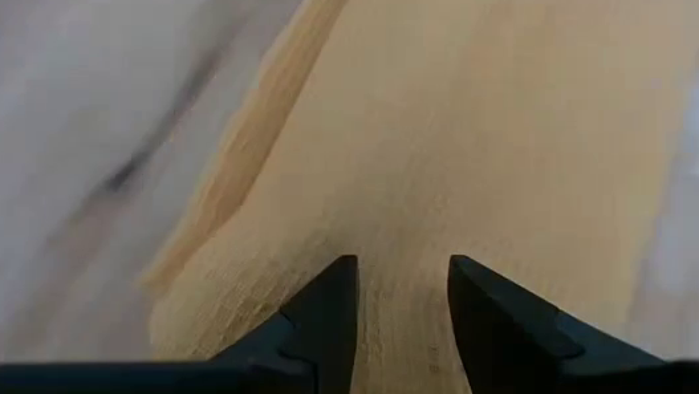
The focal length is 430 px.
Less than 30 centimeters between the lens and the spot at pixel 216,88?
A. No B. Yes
B
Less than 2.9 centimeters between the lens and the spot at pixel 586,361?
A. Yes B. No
B
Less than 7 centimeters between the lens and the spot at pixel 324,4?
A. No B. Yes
A
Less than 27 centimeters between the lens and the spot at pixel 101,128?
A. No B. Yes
B
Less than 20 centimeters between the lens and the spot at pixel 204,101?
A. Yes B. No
A
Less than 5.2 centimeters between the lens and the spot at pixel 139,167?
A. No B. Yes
A
